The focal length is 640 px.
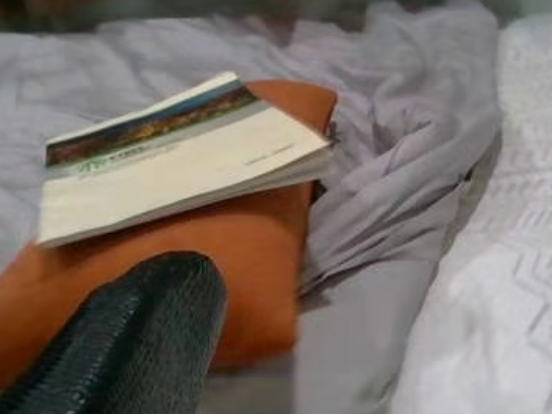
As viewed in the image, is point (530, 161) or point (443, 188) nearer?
point (443, 188)

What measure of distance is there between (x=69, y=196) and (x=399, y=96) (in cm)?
45.4

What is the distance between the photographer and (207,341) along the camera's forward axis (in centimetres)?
9.6

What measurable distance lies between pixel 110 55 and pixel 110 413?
1.120 metres

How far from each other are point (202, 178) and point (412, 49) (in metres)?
0.638

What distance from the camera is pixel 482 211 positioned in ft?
2.073

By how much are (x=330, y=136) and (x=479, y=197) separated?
8.32 inches

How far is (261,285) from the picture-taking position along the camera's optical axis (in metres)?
0.391

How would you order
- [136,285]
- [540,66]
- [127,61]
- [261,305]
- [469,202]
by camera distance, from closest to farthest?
[136,285] → [261,305] → [469,202] → [540,66] → [127,61]

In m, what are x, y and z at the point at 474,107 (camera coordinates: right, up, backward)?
(0.254, 0.128, -0.788)

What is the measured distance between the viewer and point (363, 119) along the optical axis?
0.812m

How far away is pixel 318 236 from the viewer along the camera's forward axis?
1.715 feet

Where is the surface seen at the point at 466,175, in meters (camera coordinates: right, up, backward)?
(0.189, 0.030, -0.609)

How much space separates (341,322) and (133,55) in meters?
0.792

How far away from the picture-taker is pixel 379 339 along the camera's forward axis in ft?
1.495

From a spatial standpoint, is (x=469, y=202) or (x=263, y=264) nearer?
(x=263, y=264)

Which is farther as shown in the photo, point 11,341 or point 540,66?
point 540,66

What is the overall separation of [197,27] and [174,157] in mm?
721

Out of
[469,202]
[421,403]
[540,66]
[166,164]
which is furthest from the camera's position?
[540,66]

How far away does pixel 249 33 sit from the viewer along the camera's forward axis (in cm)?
115.4

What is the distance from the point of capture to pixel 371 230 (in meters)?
0.524

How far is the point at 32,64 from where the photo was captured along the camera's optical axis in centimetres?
112.9

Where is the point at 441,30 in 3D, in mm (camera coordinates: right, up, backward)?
(278, 295, -1043)
